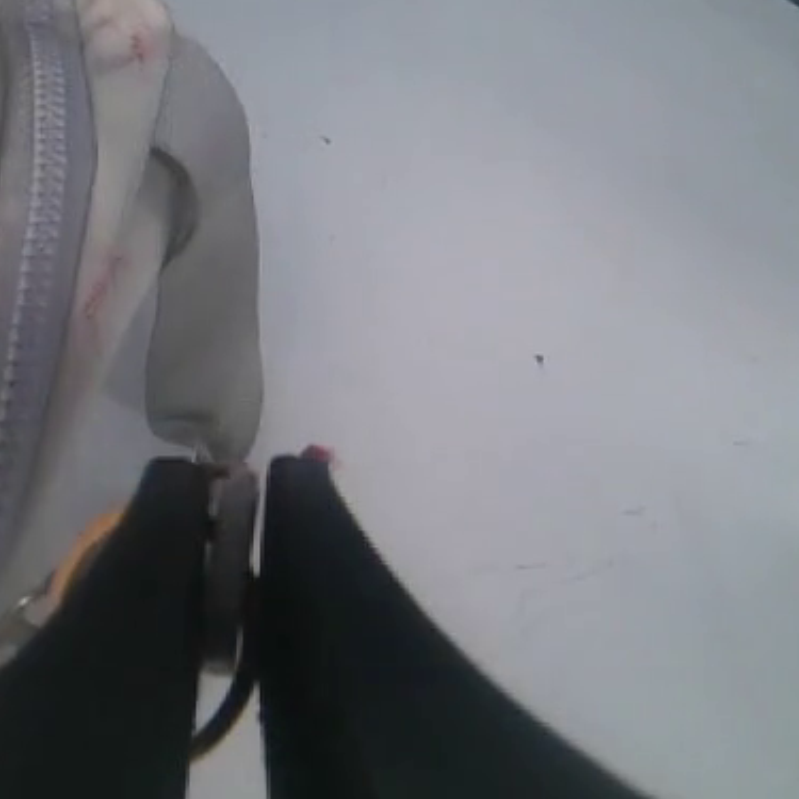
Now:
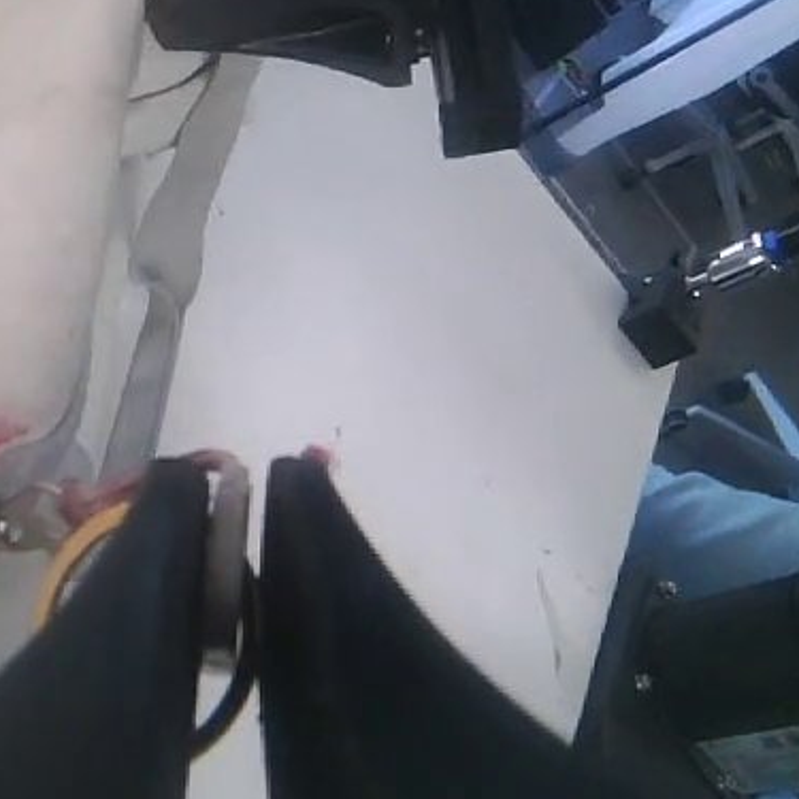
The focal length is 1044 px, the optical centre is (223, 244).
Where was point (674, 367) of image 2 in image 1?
out of view
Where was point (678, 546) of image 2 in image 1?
out of view
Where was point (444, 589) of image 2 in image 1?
[726, 515]
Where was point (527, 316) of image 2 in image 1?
[752, 135]
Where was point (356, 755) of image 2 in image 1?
on the gripper
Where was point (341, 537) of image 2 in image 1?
on the gripper
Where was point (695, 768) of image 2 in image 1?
out of view
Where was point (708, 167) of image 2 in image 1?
out of view
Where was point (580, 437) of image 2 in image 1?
out of view
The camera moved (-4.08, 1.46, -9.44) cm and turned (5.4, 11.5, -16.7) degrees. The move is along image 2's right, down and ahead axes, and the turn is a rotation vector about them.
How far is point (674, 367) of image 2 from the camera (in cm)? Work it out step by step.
Match in image 1: out of view, so can't triangulate
Estimated depth ≈ 80.9 cm
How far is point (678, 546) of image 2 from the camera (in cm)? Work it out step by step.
Match in image 1: out of view, so can't triangulate
Estimated depth ≈ 64.9 cm
